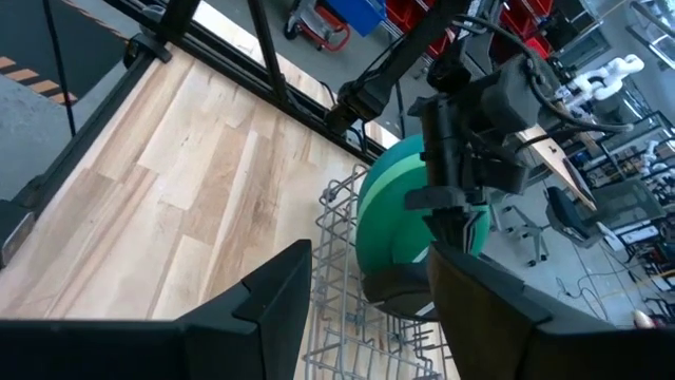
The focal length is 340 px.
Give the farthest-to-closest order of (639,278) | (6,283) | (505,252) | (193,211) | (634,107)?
(639,278) > (634,107) > (505,252) > (193,211) > (6,283)

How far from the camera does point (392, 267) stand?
0.46 metres

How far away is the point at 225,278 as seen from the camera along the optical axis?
45.4cm

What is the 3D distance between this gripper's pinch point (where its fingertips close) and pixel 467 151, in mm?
312

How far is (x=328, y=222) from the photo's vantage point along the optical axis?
0.64 metres

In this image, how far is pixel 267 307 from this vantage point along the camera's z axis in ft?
0.20

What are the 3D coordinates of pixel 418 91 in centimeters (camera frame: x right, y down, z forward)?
(84.3, -107.9, 363.7)

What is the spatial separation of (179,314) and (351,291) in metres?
0.28

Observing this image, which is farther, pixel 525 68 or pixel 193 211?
pixel 193 211

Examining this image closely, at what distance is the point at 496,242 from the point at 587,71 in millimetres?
1750

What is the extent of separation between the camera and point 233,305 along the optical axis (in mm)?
62

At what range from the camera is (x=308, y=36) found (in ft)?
8.48

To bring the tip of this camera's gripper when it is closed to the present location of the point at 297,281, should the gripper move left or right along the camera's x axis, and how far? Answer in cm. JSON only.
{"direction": "left", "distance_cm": 2.0}

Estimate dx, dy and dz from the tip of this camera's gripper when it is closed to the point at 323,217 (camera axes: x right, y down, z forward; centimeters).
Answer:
(-4.0, 2.9, 51.8)

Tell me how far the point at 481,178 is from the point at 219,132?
418 mm

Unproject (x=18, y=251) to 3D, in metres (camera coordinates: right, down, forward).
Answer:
(-0.315, 0.058, 0.331)

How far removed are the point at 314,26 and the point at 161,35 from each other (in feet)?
6.90

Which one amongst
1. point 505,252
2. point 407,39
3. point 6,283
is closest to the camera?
point 6,283

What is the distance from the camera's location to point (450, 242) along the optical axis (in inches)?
15.28

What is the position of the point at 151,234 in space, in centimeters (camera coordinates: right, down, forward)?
(-23.3, 5.3, 41.9)

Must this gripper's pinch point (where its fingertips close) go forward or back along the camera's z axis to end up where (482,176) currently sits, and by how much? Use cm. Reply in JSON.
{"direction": "forward", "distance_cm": 27.1}

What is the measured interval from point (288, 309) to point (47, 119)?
4.860 ft

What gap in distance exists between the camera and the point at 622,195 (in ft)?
9.81

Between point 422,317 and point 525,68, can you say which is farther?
point 422,317

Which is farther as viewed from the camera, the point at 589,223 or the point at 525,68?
the point at 589,223

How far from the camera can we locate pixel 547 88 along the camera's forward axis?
34.2cm

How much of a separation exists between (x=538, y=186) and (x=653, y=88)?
6.399ft
